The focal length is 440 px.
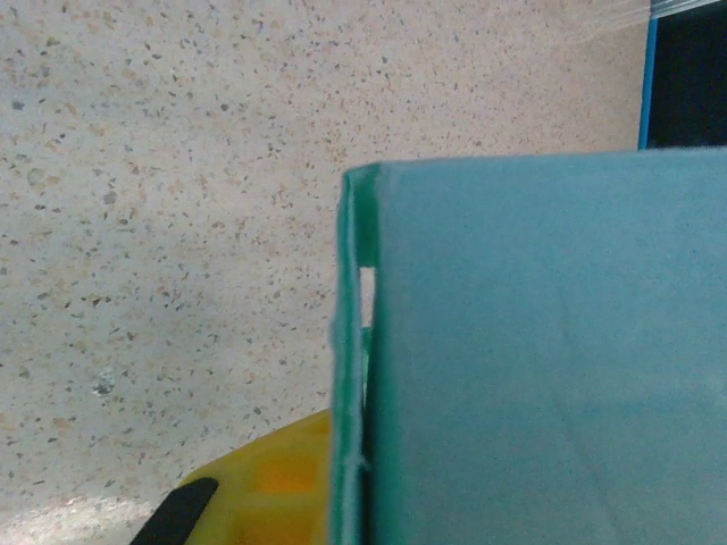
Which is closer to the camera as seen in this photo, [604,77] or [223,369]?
[223,369]

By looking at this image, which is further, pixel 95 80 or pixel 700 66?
pixel 700 66

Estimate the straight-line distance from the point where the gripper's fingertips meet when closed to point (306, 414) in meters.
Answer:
0.157

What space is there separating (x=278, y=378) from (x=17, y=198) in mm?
134

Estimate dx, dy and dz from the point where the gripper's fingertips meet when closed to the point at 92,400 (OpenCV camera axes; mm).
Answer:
(-105, 15, 74)

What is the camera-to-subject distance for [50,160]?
15.2cm

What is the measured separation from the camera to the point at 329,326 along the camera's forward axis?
0.805ft

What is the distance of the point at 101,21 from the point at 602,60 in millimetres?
513

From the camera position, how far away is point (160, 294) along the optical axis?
0.182 meters

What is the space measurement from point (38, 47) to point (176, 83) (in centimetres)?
4.6

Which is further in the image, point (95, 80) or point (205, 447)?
point (205, 447)

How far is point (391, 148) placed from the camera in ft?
0.881

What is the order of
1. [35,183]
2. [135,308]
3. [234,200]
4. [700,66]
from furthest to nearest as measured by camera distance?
[700,66] > [234,200] > [135,308] > [35,183]

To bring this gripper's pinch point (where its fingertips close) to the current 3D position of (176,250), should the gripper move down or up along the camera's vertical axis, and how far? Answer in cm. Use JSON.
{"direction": "up", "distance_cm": 4.3}

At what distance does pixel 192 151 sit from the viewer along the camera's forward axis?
0.186 meters

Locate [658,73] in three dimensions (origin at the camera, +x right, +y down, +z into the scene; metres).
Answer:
(0.437, -0.295, 0.648)

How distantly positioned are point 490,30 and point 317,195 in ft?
0.691

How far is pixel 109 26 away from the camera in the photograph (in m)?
0.161

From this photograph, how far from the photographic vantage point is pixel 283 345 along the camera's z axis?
22.6cm

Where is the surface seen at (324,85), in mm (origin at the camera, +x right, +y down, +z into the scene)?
(-20, -97, 230)

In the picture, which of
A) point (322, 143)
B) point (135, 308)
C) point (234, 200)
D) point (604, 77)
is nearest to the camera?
point (135, 308)

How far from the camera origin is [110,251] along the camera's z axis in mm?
167

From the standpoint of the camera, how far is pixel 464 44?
0.310 m

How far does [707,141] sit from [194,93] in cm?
70.2

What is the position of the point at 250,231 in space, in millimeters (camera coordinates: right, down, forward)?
(-53, -19, 208)

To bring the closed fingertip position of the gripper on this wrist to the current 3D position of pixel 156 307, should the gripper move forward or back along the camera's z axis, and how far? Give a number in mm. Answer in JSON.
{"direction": "forward", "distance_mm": 88}

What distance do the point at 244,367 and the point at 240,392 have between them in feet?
0.039
